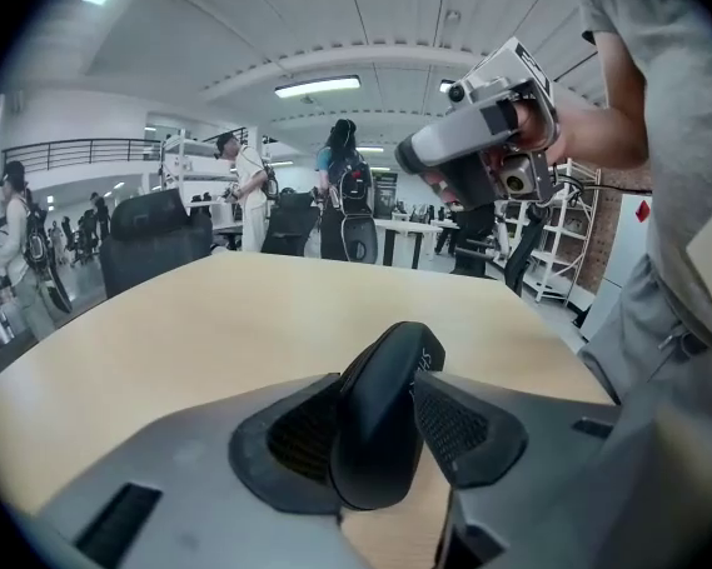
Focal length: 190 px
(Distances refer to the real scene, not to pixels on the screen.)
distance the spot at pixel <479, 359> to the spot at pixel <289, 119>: 5033 mm
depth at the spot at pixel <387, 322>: 311 mm
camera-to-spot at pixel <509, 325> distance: 285 mm
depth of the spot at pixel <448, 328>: 292 mm
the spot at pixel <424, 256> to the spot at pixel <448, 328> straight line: 3822 mm
